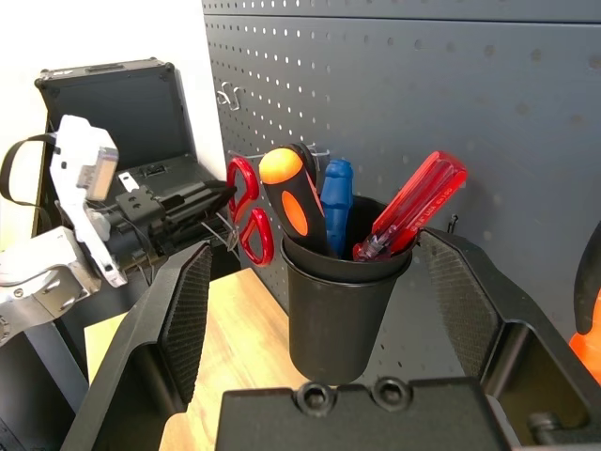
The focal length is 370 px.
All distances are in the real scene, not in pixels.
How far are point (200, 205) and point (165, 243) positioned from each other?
49 mm

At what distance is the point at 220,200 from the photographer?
359mm

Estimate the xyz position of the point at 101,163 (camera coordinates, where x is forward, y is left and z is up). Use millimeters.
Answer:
(247, 130, 42)

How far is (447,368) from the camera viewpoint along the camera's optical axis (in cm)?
30.1

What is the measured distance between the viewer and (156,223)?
1.016 ft

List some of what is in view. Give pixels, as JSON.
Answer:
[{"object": "cup", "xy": [338, 301]}]

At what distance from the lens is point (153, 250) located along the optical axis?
314 millimetres

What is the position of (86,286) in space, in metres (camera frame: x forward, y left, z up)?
(0.291, 0.165, -0.048)

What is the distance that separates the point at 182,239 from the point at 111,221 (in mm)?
65

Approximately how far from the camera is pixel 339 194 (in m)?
0.228

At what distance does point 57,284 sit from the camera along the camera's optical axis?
0.278 m

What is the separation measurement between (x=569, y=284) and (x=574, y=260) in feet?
0.047

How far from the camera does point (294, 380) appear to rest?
503 mm

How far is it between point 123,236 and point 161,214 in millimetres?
35

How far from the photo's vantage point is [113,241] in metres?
0.289
